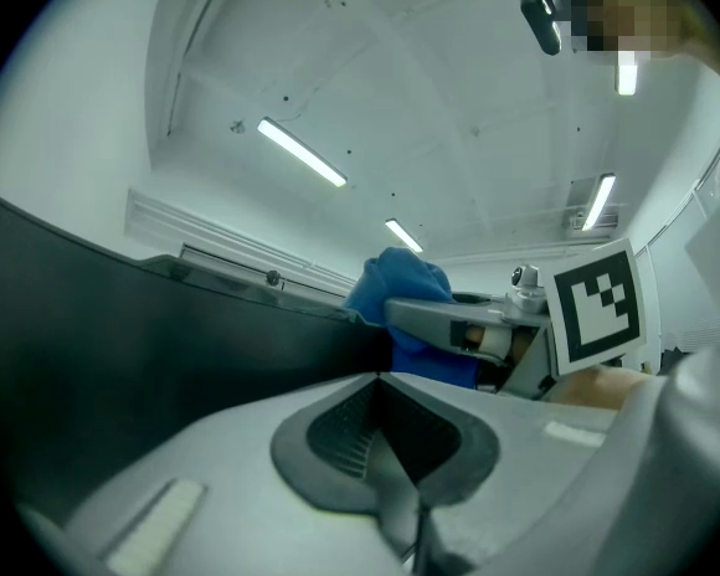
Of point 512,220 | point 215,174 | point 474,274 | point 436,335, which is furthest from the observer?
point 474,274

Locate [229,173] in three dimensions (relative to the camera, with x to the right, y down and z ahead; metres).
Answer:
(-1.992, -1.684, 2.230)

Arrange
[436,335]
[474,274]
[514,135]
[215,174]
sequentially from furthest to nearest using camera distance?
[474,274]
[215,174]
[514,135]
[436,335]

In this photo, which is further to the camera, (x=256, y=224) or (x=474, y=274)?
(x=474, y=274)

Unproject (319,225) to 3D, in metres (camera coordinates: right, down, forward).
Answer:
(-0.770, -1.177, 3.390)

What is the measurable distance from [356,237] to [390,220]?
1451 millimetres

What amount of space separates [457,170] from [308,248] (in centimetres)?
268.5

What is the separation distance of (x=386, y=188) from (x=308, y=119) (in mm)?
1521

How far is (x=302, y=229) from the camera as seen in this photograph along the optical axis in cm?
314.9

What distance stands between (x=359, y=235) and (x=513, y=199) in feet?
10.106

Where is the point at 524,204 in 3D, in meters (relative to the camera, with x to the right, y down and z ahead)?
(2.704, -1.373, 2.264)

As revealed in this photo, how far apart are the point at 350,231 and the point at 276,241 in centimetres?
166.7

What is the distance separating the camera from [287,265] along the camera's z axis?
114.41 inches

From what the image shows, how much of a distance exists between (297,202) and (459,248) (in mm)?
3381

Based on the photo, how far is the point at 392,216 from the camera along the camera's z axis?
3379 mm

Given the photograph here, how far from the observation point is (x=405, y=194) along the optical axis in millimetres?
2812

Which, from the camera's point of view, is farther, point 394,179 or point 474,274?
point 474,274

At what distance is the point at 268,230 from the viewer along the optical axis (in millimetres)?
2722

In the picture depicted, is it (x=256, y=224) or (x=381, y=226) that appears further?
(x=381, y=226)

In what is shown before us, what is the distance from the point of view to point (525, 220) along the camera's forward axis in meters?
2.559

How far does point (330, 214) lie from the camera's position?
3.490 m

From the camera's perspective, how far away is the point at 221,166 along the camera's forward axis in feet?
7.020

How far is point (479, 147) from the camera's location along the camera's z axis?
1.696 metres
